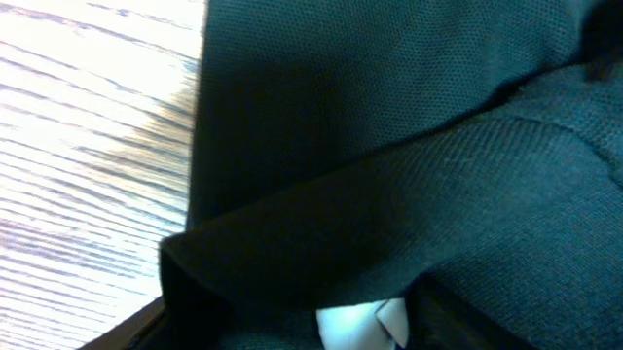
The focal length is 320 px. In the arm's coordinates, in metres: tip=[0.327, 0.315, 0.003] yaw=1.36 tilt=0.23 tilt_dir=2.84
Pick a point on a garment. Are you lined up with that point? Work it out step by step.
Garment: at (407, 149)
Going straight down, the gripper lands at: (307, 289)
Offset right in the image ≈ 0.027 m
Offset up in the image ≈ 0.043 m
Image right, in the arm's axes = (cos(yaw), sin(yaw)) = (cos(1.36), sin(1.36)) = (0.209, 0.978)
Image up, in the arm's axes = (-sin(yaw), cos(yaw)) = (-0.978, 0.209)
Move = offset right · image right + offset up · image up = 0.027 · (0.209, 0.978) + 0.043 · (-0.978, 0.209) = (-0.036, 0.035) m
Target = tip + move = (0.327, 0.315) + (-0.036, 0.035) = (0.291, 0.350) m
Distance to move = √((-0.036)² + 0.035²) = 0.050 m
Lined up (within 0.02 m)? 0.050 ≥ 0.02, so no
